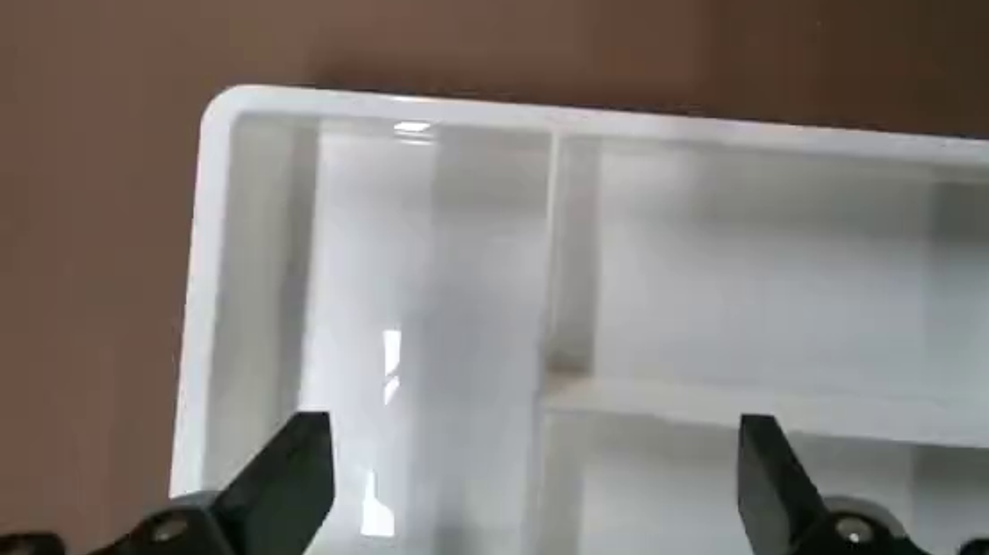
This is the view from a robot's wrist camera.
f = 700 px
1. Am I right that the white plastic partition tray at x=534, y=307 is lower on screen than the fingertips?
No.
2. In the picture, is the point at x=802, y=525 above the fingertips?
No.
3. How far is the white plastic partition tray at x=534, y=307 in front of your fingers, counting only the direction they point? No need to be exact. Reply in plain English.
Looking down the gripper's axis, the fingertips are behind the white plastic partition tray at x=534, y=307 by 5cm.
